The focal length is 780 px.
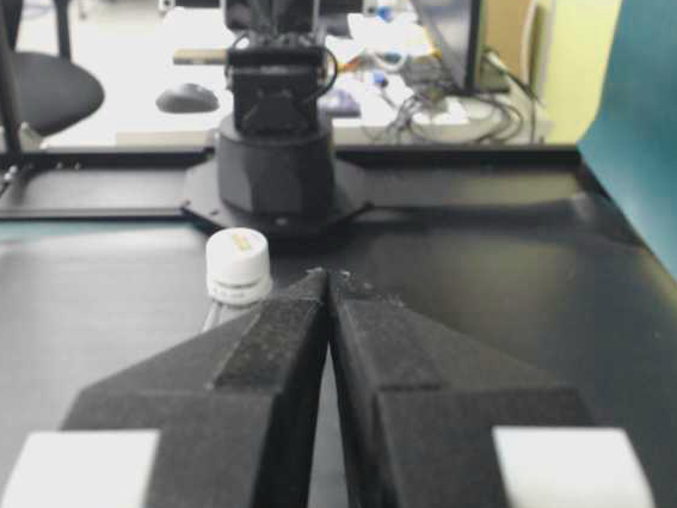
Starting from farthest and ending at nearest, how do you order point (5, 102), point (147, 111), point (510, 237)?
point (147, 111)
point (5, 102)
point (510, 237)

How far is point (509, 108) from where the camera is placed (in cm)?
118.2

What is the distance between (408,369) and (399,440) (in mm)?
17

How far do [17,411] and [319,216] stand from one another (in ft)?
1.101

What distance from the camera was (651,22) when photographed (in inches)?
30.67

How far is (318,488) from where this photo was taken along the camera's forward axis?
0.495m

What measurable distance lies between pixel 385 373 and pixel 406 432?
0.61 inches

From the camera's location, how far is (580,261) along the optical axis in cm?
77.5

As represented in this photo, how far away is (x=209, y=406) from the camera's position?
0.083 meters

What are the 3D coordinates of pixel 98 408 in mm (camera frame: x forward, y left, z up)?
(82, 26, -16)

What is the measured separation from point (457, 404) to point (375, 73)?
128.8cm

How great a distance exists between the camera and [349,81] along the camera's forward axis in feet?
4.266

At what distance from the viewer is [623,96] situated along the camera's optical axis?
85.0 centimetres

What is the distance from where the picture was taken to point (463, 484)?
77 millimetres

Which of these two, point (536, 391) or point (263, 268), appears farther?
point (263, 268)

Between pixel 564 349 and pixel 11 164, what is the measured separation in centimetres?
69.4

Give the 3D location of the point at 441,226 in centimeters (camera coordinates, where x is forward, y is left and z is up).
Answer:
(84.2, -11.1, 3.0)

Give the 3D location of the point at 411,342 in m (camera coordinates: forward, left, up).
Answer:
(0.106, -0.010, -0.012)

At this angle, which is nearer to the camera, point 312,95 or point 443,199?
point 312,95

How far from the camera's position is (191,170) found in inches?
34.77

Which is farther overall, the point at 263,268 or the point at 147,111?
the point at 147,111

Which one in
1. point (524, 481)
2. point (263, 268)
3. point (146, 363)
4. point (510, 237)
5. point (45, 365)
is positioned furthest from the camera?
point (510, 237)

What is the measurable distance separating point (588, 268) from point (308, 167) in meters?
0.290
